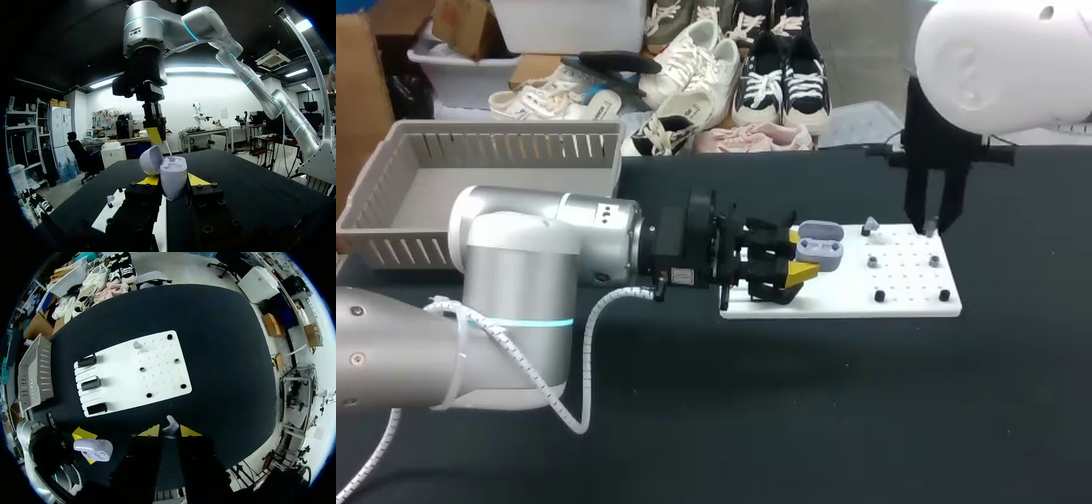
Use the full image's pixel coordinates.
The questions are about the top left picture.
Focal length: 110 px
Please estimate how far the case seen at (173, 178) lies from point (206, 50). Measure in cm. Digits only.

352

distance from camera to the case seen at (173, 178), in cm? Digits only.

9

What distance separates point (202, 51) from the camera, in cm? Digits only.

250

Determine whether point (238, 175) is positioned farther from the camera than point (216, 73). (yes/no)

No

Please estimate how far point (238, 175) lies from point (202, 51). Measure in cm. Digits only.

334

Figure out whether point (223, 75) or point (162, 173) is nearer the camera.

point (162, 173)

Give me the depth of point (158, 175). Measure in cm. Digits only.

10

I need the actual distance from point (162, 173) to point (216, 73), not the on-screen one. Measure in cm. Digits only.

385

